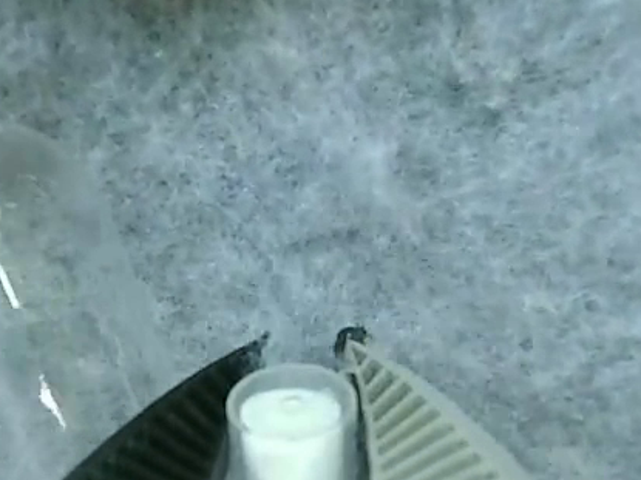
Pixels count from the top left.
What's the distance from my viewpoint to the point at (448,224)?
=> 12.7 cm
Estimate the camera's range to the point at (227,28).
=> 11.6 cm
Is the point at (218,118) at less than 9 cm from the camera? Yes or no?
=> no
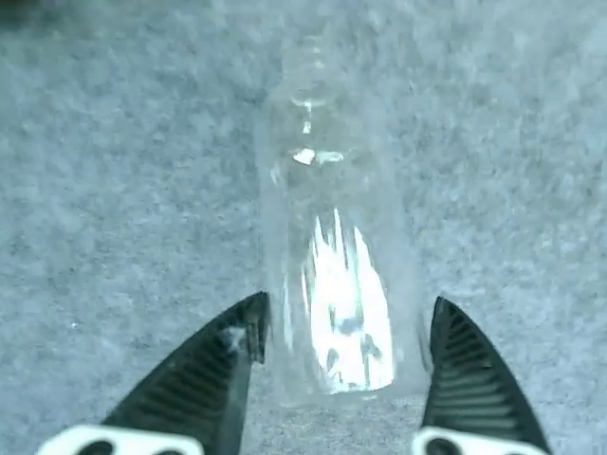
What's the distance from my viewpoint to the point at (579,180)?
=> 16.6 cm
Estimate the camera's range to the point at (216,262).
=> 16.9 cm
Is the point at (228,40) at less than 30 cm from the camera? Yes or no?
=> yes
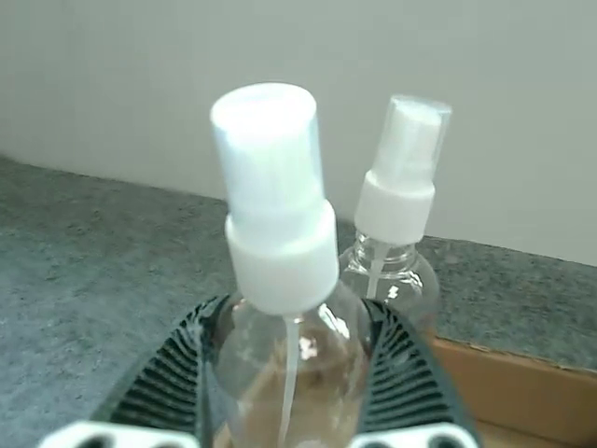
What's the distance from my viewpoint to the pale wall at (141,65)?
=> 37.4 cm
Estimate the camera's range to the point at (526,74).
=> 26.4 cm
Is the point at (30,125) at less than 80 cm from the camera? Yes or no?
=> yes
